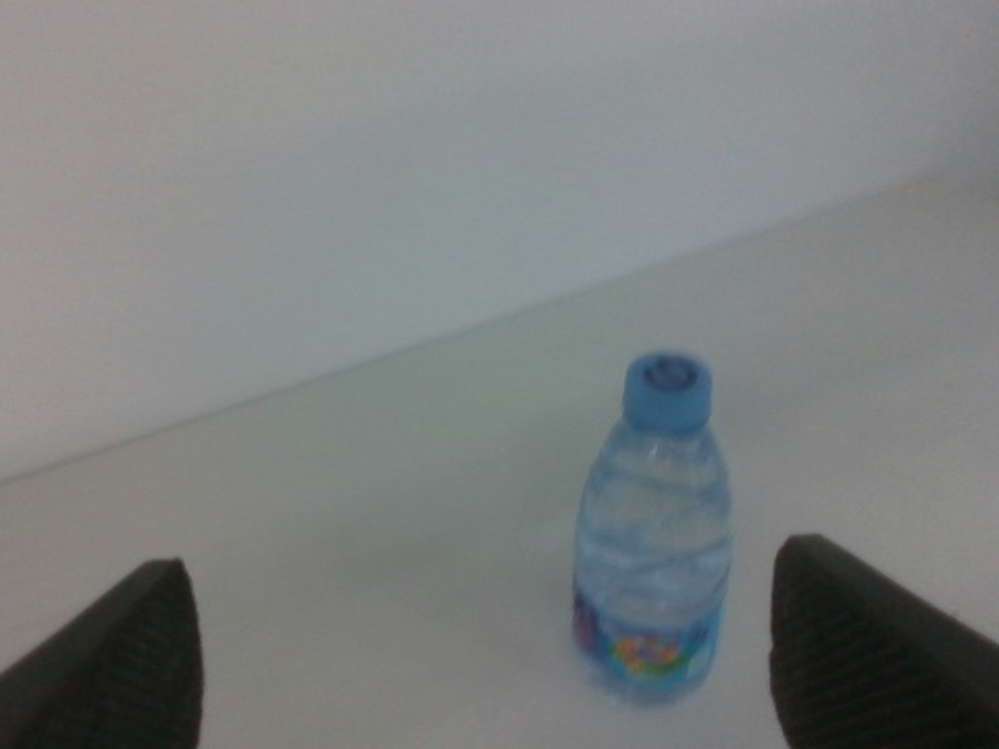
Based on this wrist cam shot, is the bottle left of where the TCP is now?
no
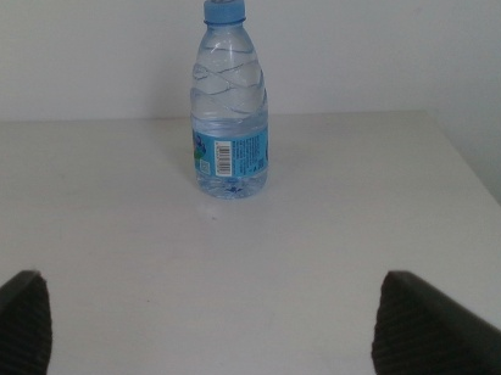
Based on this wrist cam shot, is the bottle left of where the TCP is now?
no
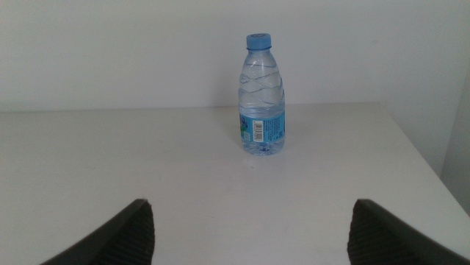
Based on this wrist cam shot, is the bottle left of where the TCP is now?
no
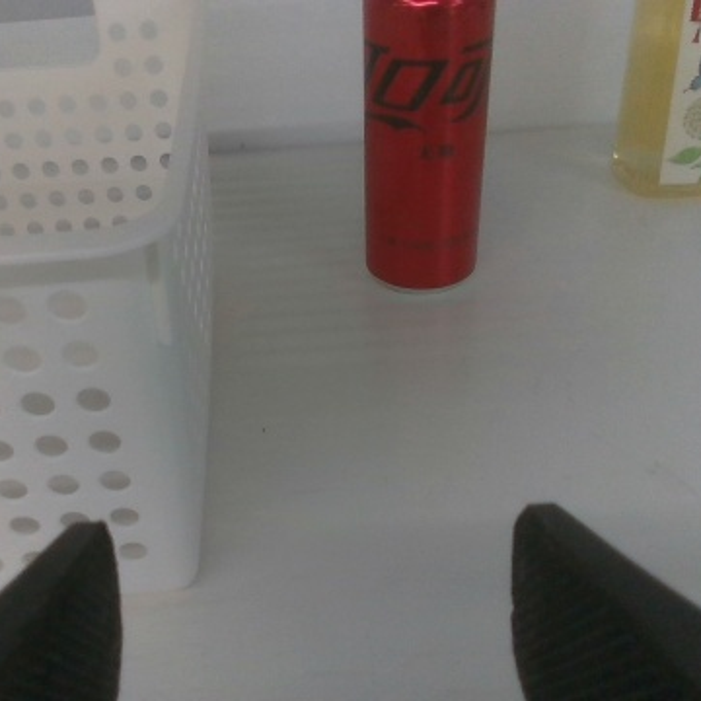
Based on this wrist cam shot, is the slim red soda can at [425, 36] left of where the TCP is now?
no
